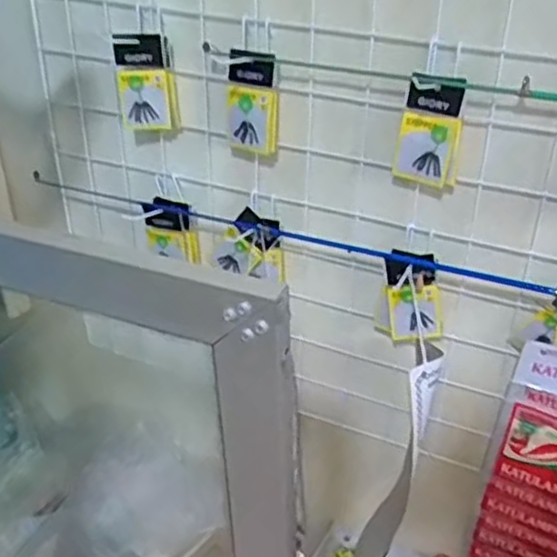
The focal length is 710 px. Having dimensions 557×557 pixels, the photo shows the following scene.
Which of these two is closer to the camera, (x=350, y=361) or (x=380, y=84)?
(x=380, y=84)

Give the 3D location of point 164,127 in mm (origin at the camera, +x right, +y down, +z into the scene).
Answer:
(-119, -156, 749)

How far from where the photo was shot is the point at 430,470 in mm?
931

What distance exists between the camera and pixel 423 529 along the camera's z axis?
2.982 feet

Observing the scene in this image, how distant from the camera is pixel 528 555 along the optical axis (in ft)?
2.587

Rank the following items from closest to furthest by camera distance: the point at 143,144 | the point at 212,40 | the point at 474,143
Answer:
the point at 474,143 < the point at 212,40 < the point at 143,144

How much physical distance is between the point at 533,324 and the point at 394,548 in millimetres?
411

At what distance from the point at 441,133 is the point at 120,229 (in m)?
0.423

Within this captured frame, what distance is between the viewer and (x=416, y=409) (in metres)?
0.704

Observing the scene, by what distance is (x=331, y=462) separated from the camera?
2.957 feet

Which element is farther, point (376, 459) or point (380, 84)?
point (376, 459)

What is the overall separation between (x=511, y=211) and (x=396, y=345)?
0.197 m

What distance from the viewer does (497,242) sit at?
659 millimetres

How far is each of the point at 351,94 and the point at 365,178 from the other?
0.082 meters

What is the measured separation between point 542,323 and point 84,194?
54.8 centimetres

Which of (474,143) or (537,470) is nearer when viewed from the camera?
(474,143)

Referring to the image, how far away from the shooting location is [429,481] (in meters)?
0.930

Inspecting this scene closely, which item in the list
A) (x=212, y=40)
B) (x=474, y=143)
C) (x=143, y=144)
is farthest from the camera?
(x=143, y=144)

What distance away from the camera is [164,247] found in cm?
80.5

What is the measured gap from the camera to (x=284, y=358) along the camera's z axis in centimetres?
27.0

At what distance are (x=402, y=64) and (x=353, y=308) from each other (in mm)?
263

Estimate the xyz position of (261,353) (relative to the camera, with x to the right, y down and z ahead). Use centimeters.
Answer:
(-0.6, 2.8, 26.7)

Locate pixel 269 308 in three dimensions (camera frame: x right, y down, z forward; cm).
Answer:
(-0.3, 1.1, 25.7)
